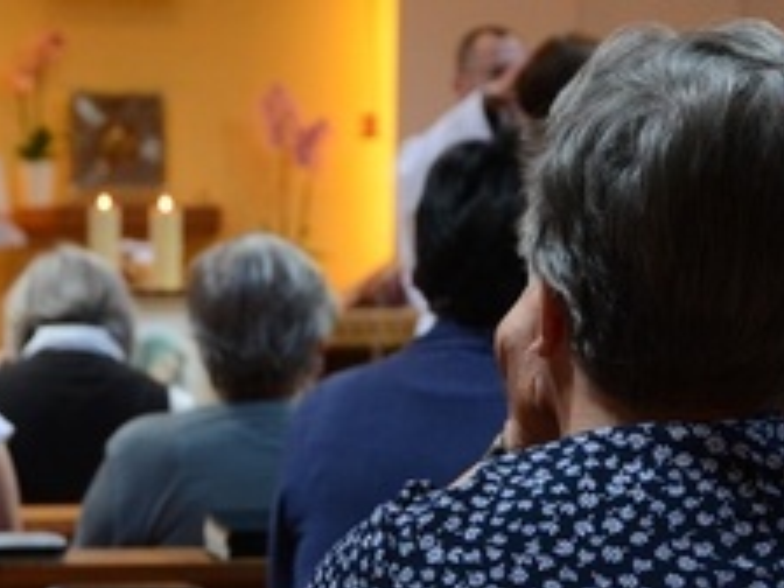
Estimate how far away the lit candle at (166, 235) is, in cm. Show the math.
Edges: (166, 192), (166, 290)
Actual size ≈ 37.7 cm
Apparent size = 290 - 192 = 98 px
Focal length ≈ 2340 px
Distance = focal length · actual size / apparent size = 2340 · 37.7 / 98 = 900.2 cm
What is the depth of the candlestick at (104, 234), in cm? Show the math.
Edges: (104, 191), (104, 259)
Actual size ≈ 26.0 cm
Apparent size = 259 - 191 = 68 px
Distance = focal length · actual size / apparent size = 2340 · 26.0 / 68 = 894.7 cm
